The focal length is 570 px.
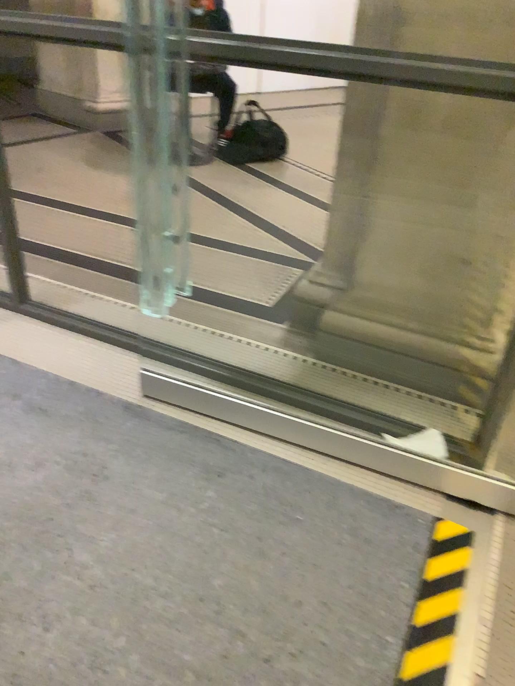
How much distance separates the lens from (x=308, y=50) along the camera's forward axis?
4.91 ft

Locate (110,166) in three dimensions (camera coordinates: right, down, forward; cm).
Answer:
(-114, -132, 443)

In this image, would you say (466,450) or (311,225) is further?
(311,225)

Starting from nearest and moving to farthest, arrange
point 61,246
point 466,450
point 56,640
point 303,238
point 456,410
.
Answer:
point 56,640 → point 466,450 → point 456,410 → point 61,246 → point 303,238

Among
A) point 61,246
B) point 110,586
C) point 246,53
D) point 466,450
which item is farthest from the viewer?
point 61,246

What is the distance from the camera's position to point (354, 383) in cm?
225

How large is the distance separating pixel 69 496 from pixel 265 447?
63 cm

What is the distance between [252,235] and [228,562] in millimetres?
2261

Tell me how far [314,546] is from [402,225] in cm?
115

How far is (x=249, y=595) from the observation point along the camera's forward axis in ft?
4.72

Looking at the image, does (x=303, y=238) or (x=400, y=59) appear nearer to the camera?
(x=400, y=59)

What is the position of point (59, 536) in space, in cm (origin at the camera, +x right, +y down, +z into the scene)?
(-54, 55, 155)

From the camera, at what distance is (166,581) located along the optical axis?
1.46 m

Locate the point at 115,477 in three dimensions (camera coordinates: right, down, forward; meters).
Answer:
(-0.43, 0.43, 1.74)

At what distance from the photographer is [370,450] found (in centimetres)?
180

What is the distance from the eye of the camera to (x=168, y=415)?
199cm

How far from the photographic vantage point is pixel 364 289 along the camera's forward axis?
2.23m

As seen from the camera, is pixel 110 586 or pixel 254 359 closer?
pixel 110 586

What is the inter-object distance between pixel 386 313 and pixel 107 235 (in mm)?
1842

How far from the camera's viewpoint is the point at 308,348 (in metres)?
2.40

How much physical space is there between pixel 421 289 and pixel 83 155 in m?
3.47

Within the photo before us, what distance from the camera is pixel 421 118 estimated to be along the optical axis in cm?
184

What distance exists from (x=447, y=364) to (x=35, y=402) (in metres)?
1.51
